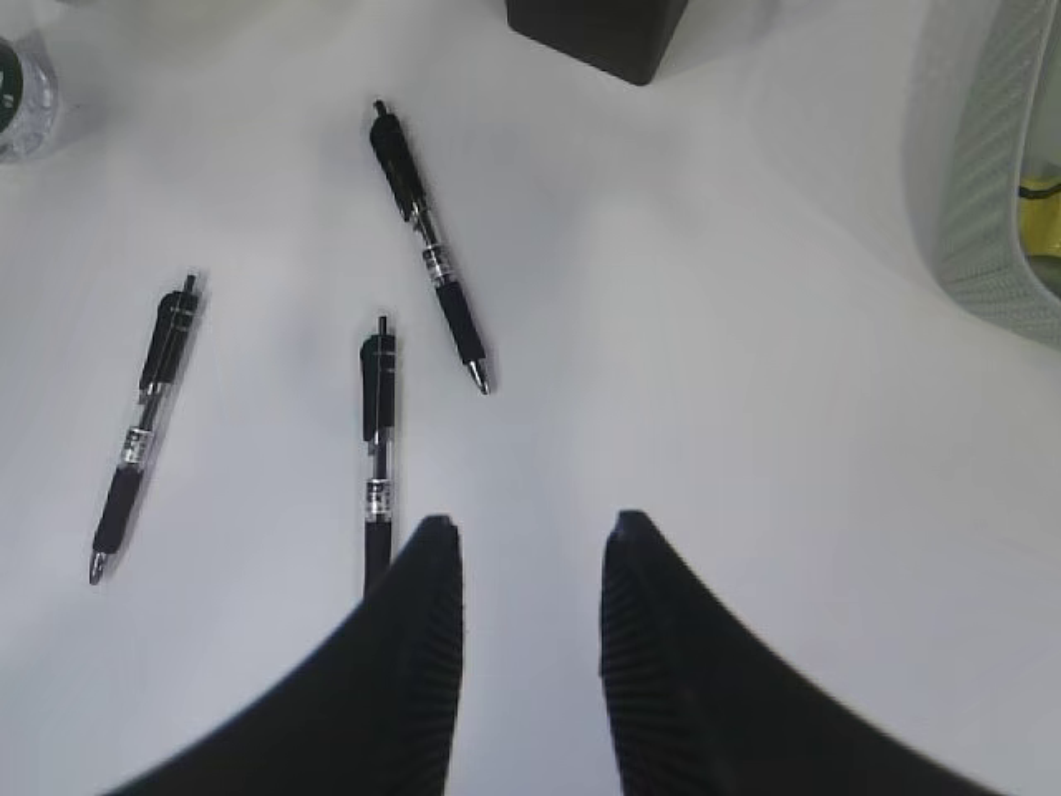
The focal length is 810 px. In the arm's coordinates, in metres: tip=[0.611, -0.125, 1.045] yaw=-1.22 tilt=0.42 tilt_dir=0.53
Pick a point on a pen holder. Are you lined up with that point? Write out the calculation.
Pen holder: at (620, 37)
Where the gripper would land: (559, 411)
Gap right in the image ~ 0.027 m
Gap up in the image ~ 0.162 m
Image right, in the arm's axes = (cos(yaw), sin(yaw)) = (cos(-1.22), sin(-1.22)) = (0.344, -0.939)
Image up, in the arm's axes = (-sin(yaw), cos(yaw)) = (0.939, 0.344)
Move = gap right * image right + gap up * image up = 0.027 * (0.344, -0.939) + 0.162 * (0.939, 0.344) = (0.161, 0.030) m
Target = tip + move = (0.611, -0.125) + (0.161, 0.030) = (0.772, -0.095) m
Distance to move = sqrt(0.161**2 + 0.030**2) = 0.164 m
Lined up (within 0.02 m)? 0.164 >= 0.02, so no
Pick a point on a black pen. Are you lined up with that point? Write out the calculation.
Black pen: at (388, 140)
Where the gripper would land: (559, 411)
Gap right in the image ~ -0.079 m
Gap up in the image ~ 0.127 m
Image right, in the arm's axes = (cos(yaw), sin(yaw)) = (cos(-1.22), sin(-1.22)) = (0.344, -0.939)
Image up, in the arm's axes = (-sin(yaw), cos(yaw)) = (0.939, 0.344)
Move = gap right * image right + gap up * image up = -0.079 * (0.344, -0.939) + 0.127 * (0.939, 0.344) = (0.092, 0.118) m
Target = tip + move = (0.611, -0.125) + (0.092, 0.118) = (0.703, -0.007) m
Distance to move = sqrt(0.092**2 + 0.118**2) = 0.150 m
Lined up (within 0.02 m)? 0.150 >= 0.02, so no
